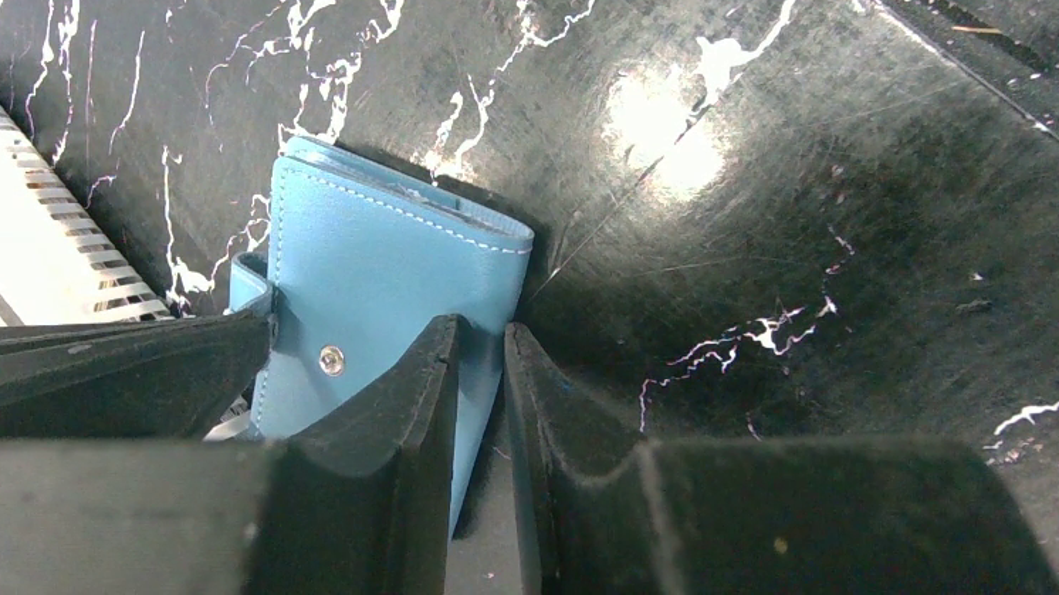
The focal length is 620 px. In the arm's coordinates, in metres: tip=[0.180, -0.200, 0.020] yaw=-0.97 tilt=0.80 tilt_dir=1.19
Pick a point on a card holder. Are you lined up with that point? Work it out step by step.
Card holder: at (389, 254)
Going straight down, the gripper lands at: (480, 333)
Error right in the picture ≈ -0.022 m
Error up in the picture ≈ 0.019 m
Picture right, in the arm's axes = (cos(yaw), sin(yaw)) = (cos(-0.97), sin(-0.97)) = (0.565, -0.825)
Picture up, in the arm's axes = (-sin(yaw), cos(yaw)) = (0.825, 0.565)
Move = error right * picture right + error up * picture up = -0.022 * (0.565, -0.825) + 0.019 * (0.825, 0.565) = (0.003, 0.029) m
Goal = tip + move = (0.180, -0.200) + (0.003, 0.029) = (0.183, -0.171) m
Length of the move = sqrt(0.003^2 + 0.029^2) = 0.029 m
Lined up (within 0.02 m)? 0.029 >= 0.02, so no
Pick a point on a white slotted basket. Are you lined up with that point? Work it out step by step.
White slotted basket: at (10, 260)
Going straight down, the gripper lands at: (480, 333)
Error right in the picture ≈ -0.223 m
Error up in the picture ≈ -0.006 m (measured parallel to the ground, though from here the point appears above the landing spot)
Picture right, in the arm's axes = (cos(yaw), sin(yaw)) = (cos(-0.97), sin(-0.97)) = (0.565, -0.825)
Picture up, in the arm's axes = (-sin(yaw), cos(yaw)) = (0.825, 0.565)
Move = error right * picture right + error up * picture up = -0.223 * (0.565, -0.825) + (-0.006) * (0.825, 0.565) = (-0.131, 0.181) m
Goal = tip + move = (0.180, -0.200) + (-0.131, 0.181) = (0.049, -0.019) m
Length of the move = sqrt((-0.131)^2 + 0.181^2) = 0.223 m
Lined up (within 0.02 m)? 0.223 >= 0.02, so no
